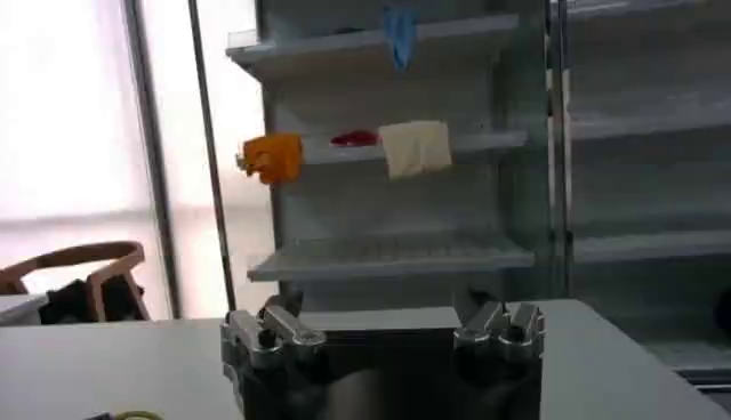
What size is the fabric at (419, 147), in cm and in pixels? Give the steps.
Real span ≈ 18.7 cm
Edges: (385, 153), (448, 143)
Span in pixels = √((448 − 385)² + (153 − 143)²) = 64 px
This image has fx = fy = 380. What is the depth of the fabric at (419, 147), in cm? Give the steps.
Distance = focal length × real span ÷ span in pixels = 380 × 18.7 ÷ 64 = 111.0 cm
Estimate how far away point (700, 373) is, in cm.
106.3
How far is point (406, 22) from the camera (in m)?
1.095
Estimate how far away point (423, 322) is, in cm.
58.7
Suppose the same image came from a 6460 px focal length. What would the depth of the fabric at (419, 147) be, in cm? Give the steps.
Distance = focal length × real span ÷ span in pixels = 6460 × 18.7 ÷ 64 = 1887.5 cm
